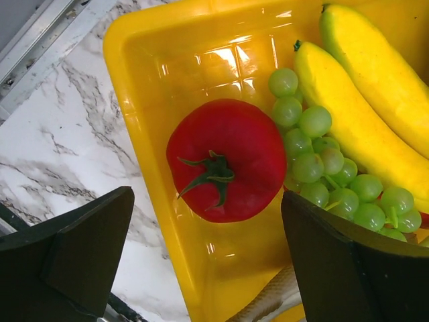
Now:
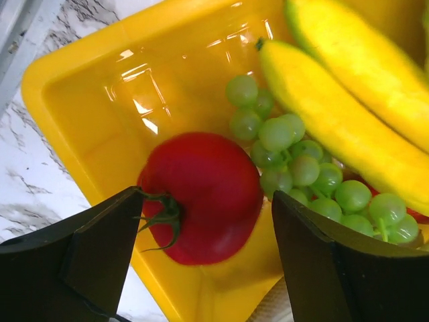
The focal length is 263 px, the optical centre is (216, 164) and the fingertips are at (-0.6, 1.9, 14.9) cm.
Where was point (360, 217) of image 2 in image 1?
[374, 205]
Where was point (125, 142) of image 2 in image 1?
[165, 113]
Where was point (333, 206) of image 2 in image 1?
[351, 195]
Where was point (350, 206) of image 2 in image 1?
[365, 196]
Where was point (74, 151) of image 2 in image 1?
[135, 104]
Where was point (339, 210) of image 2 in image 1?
[357, 198]
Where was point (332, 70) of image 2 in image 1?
[353, 76]
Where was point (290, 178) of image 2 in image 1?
[322, 165]
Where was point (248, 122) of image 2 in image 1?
[289, 109]
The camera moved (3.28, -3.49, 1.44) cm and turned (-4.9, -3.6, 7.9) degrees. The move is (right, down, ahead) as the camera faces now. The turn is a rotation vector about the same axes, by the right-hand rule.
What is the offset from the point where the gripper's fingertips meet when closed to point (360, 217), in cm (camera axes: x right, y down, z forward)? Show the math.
Same point in image 1: (374, 205)
Lens distortion: small
Corrected for the turn = (374, 205) rotated by (4.9, 3.6, -7.9) degrees = (399, 160)
Disparity in y = 160 - 217 = -57 px
Pixels from centre = 160 - 164 = -4 px
Depth = (focal length * move down - pixels from centre * move ahead) / disparity = (263 * (-3.49) - (-4) * 1.44) / (-57) = (-917.87 - (-5.76)) / (-57) = -912.11 / (-57) = 16.0 cm
Right of the camera = (x - centre x) * depth / focal length = (360 - 216) * 16.0 / 263 = 8.8 cm
Down from the camera = (y - centre y) * depth / focal length = (217 - 164) * 16.0 / 263 = 3.2 cm
From the fingertips = (right, down, depth) - fingertips = (8.8, 3.2, 16.0) - (-0.6, 1.9, 14.9) = (9.4, 1.3, 1.1) cm
Between the fingers? no
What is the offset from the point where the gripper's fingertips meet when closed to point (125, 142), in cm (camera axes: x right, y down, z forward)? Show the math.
Same point in image 1: (165, 113)
Lens distortion: small
Corrected for the turn = (165, 113) rotated by (4.9, 3.6, -7.9) degrees = (173, 96)
Disparity in x = 173 - 125 = 48 px
Pixels from centre = 173 - 216 = -43 px
Depth = (focal length * move right - pixels from centre * move ahead) / disparity = (263 * 3.28 - (-43) * 1.44) / 48 = (862.64 - (-61.92)) / 48 = 924.56 / 48 = 19.3 cm
Right of the camera = (x - centre x) * depth / focal length = (125 - 216) * 19.3 / 263 = -6.7 cm
Down from the camera = (y - centre y) * depth / focal length = (142 - 164) * 19.3 / 263 = -1.6 cm
From the fingertips = (right, down, depth) - fingertips = (-6.7, -1.6, 19.3) - (-0.6, 1.9, 14.9) = (-6.1, -3.5, 4.4) cm
Between the fingers? no
